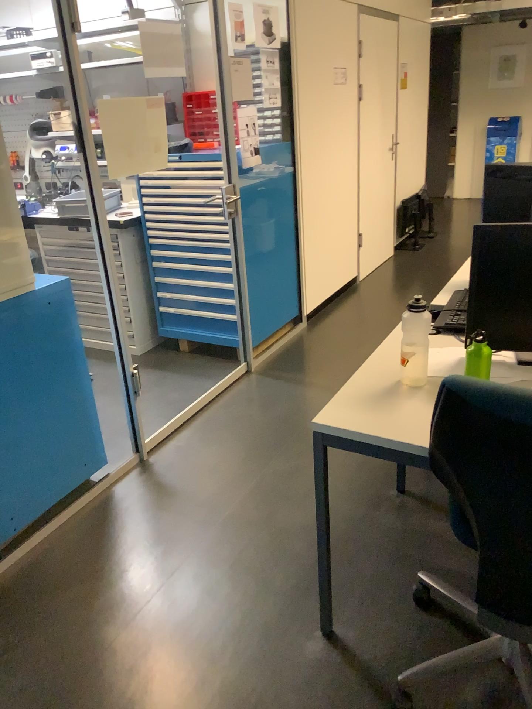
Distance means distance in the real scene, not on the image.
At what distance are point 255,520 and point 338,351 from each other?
1.67 meters

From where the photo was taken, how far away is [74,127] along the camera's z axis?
2.13 meters

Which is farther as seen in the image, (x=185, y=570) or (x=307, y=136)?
(x=307, y=136)

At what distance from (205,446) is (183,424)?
0.25 metres

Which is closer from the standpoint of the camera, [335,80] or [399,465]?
[399,465]

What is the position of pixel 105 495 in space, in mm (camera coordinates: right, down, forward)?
(-673, 629, 2480)

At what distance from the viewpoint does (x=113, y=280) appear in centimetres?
375

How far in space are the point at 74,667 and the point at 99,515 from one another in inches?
27.5

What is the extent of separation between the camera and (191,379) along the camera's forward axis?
3496 mm

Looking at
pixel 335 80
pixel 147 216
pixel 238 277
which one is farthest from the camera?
pixel 335 80

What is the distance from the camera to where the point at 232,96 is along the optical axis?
3.05m

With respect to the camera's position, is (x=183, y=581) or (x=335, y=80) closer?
(x=183, y=581)

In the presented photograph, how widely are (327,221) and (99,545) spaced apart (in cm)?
290

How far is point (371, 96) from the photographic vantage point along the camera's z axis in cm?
490

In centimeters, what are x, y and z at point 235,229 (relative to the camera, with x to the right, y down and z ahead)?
(-16, -65, 324)

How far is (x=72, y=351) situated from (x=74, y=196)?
1.81 metres

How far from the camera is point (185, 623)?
1.84 m

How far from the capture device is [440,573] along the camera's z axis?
6.27 feet

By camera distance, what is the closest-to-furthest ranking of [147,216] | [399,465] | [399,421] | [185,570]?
[399,421] < [185,570] < [399,465] < [147,216]

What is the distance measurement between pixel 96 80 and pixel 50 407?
2.45m

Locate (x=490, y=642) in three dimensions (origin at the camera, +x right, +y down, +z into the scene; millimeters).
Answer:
(585, 767, 1524)

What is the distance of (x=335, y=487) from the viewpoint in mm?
2381

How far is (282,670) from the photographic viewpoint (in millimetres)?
1661
